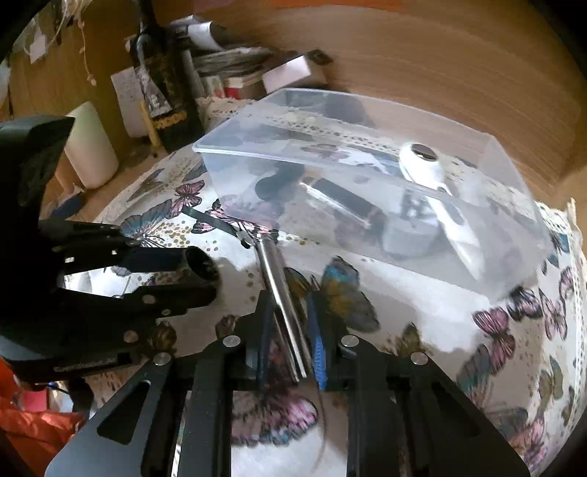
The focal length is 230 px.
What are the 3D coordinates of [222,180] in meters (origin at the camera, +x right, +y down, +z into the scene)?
(-0.048, -0.047, 0.159)

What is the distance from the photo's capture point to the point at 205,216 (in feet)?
0.64

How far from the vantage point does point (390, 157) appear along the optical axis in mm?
240

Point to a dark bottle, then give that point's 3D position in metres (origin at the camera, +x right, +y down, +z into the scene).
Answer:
[165,84], at (-0.165, -0.214, 0.218)

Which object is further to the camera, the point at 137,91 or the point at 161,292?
the point at 137,91

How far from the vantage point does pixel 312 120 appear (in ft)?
0.85

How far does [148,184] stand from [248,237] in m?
0.18

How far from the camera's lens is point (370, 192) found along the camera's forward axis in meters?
0.11

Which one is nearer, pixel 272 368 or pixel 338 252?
pixel 272 368

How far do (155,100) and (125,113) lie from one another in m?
0.15

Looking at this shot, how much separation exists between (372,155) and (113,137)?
44.1 cm

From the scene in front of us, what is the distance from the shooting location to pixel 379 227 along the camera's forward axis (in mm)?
131

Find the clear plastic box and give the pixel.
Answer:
(367,191)

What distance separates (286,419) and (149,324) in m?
0.09

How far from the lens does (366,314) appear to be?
133 mm

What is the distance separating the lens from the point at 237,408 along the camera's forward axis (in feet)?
0.34

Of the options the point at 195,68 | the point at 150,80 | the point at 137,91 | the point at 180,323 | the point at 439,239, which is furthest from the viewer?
the point at 137,91

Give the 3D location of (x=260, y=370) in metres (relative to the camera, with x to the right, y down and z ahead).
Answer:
(-0.009, 0.042, 0.066)

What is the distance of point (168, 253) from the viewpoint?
0.14 metres

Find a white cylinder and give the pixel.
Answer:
(90, 150)
